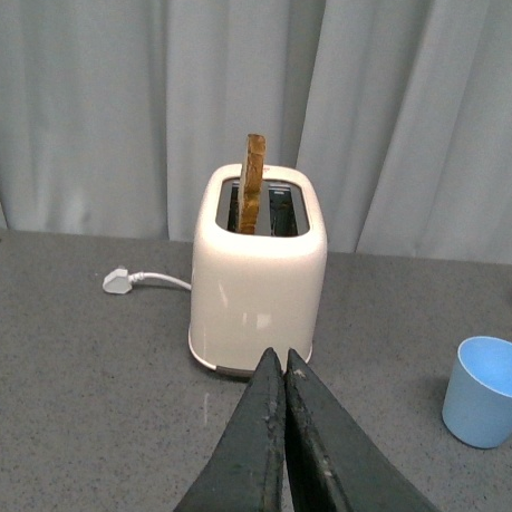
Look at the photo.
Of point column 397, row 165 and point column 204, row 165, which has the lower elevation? point column 204, row 165
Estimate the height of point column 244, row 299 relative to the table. 11.1 cm
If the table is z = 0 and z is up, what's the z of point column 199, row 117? 19.9 cm
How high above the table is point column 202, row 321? 7.2 cm
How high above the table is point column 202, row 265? 13.5 cm
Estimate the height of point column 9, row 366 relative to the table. 0.0 cm
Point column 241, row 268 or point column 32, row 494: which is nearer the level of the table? point column 32, row 494
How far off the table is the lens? 35.3 cm
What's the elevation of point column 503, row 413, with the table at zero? 6.2 cm
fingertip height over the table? 28.4 cm
